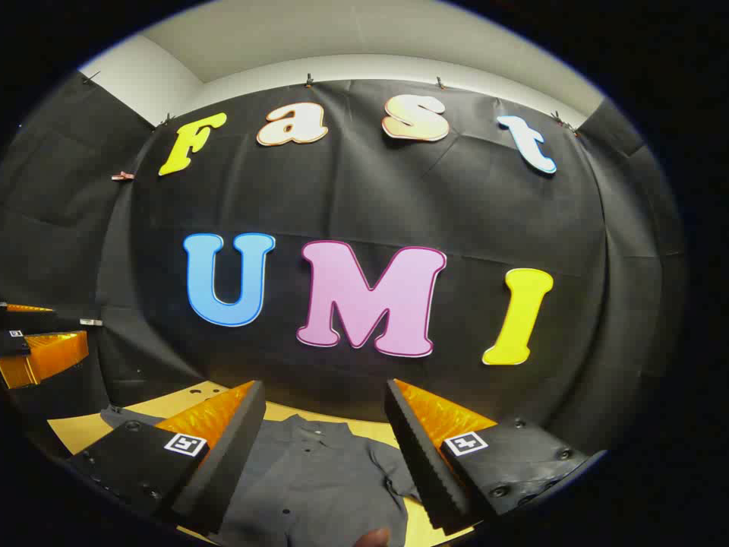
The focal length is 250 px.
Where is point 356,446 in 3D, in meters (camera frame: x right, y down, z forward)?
(0.005, 0.529, 0.509)

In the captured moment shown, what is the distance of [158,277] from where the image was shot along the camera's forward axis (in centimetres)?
64.8

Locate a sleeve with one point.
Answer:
(127, 418)

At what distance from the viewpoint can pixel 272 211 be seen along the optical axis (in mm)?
624

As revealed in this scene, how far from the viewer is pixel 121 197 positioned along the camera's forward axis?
0.52 metres

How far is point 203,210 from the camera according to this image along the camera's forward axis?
625 millimetres

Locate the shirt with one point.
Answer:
(320, 479)

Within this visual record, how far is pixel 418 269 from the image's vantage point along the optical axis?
0.58 metres

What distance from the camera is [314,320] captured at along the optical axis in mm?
617

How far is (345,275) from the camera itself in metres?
0.60

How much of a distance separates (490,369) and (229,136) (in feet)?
3.86

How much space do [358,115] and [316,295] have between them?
0.62m

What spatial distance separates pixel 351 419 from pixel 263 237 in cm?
70.0

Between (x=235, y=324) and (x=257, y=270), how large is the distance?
0.672ft

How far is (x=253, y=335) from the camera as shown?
0.65 metres

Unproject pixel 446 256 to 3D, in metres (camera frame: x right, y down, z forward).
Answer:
(0.206, -0.048, 0.583)

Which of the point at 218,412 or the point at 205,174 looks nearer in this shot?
the point at 218,412

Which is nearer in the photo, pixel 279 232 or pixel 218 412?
pixel 218 412
